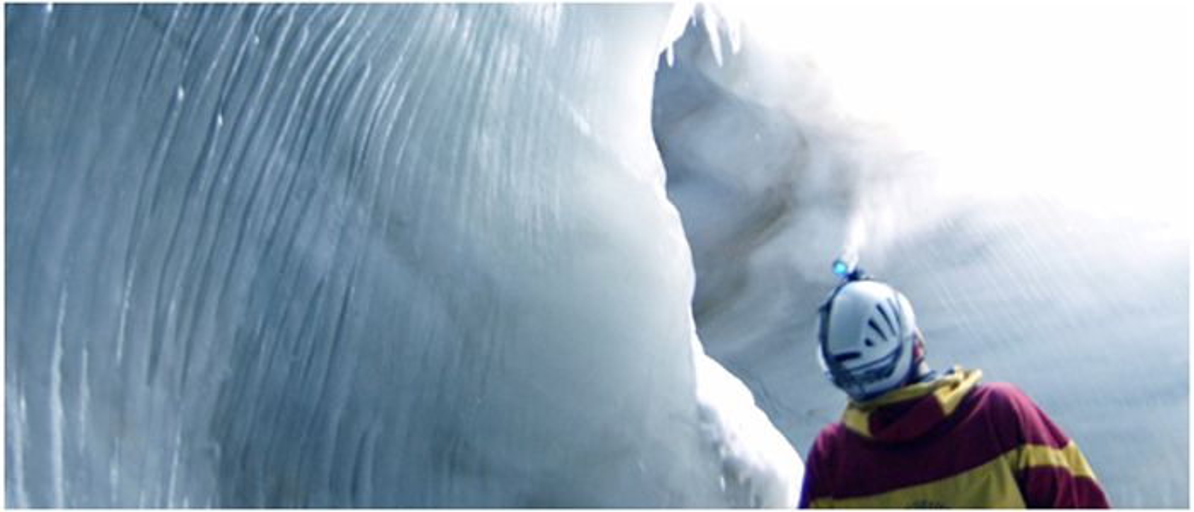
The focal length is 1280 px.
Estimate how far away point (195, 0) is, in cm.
281.4
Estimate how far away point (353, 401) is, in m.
2.944
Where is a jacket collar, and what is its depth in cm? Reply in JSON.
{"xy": [909, 407], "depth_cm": 264.5}
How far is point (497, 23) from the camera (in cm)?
332.2
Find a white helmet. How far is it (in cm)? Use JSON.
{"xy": [867, 338], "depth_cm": 263.6}
